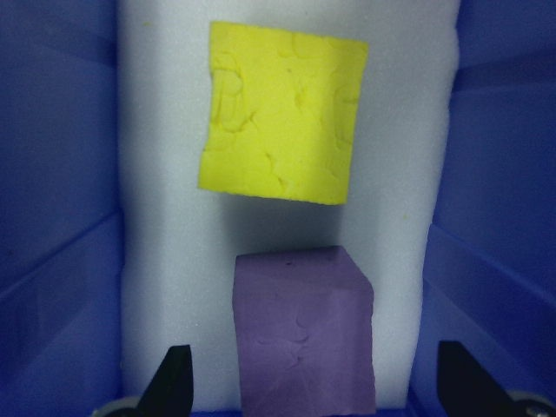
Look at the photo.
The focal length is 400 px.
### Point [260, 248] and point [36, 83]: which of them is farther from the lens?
Point [260, 248].

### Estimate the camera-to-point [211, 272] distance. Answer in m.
The camera is 0.221 m from point [211, 272].

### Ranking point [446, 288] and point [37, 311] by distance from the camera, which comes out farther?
I'd go with point [446, 288].

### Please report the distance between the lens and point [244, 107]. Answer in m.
I'd say 0.155 m.

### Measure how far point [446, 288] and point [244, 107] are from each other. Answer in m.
About 0.138 m.

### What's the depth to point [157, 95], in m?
About 0.201 m.

